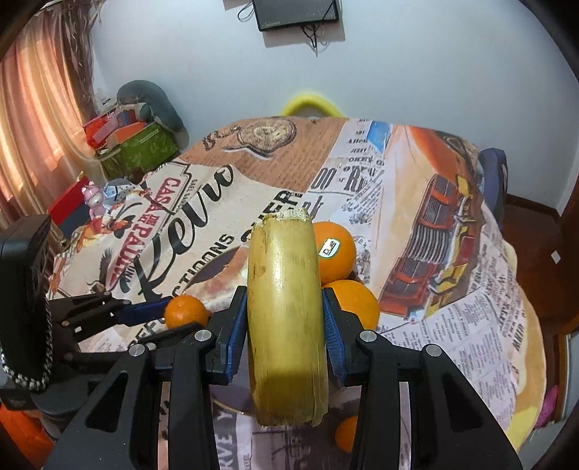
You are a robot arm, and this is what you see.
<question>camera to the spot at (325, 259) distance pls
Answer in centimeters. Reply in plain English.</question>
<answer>The spot at (325, 259) lies at roughly 19.5 centimeters from the camera.</answer>
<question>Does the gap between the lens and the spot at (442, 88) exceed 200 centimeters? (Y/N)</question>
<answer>N</answer>
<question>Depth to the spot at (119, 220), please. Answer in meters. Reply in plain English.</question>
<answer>Along the camera's viewing axis, the spot at (119, 220) is 0.341 meters out.</answer>
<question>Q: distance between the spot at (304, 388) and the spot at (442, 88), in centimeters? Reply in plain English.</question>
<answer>Straight-line distance, the spot at (304, 388) to the spot at (442, 88): 132.2 centimeters.</answer>
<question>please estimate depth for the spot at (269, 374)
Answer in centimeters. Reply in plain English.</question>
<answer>The distance from the camera to the spot at (269, 374) is 8.3 centimeters.</answer>
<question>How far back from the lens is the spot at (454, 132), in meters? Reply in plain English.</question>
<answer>The depth of the spot at (454, 132) is 0.858 meters.</answer>
